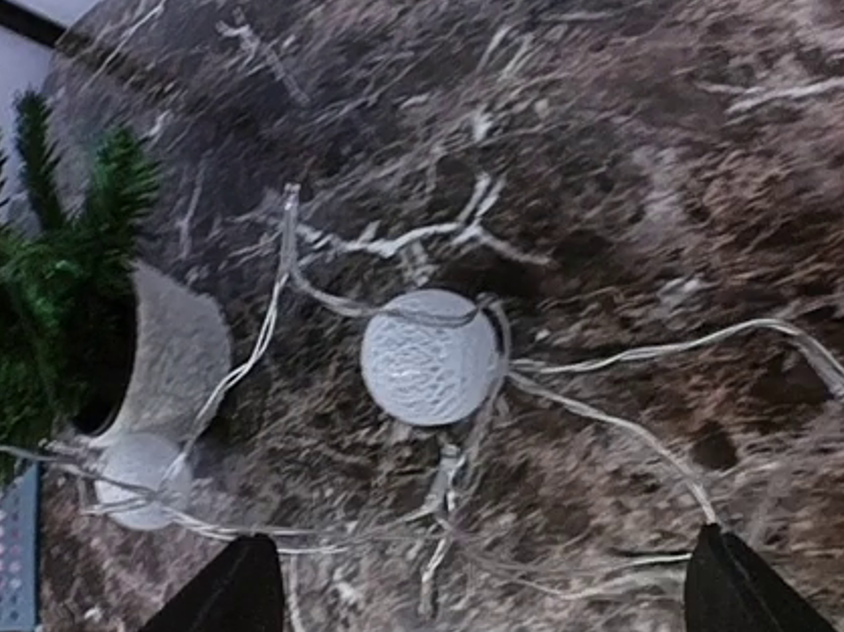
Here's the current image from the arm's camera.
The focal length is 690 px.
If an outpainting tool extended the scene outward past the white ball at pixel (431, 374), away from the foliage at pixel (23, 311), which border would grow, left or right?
Right.
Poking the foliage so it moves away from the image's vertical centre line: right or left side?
Right.
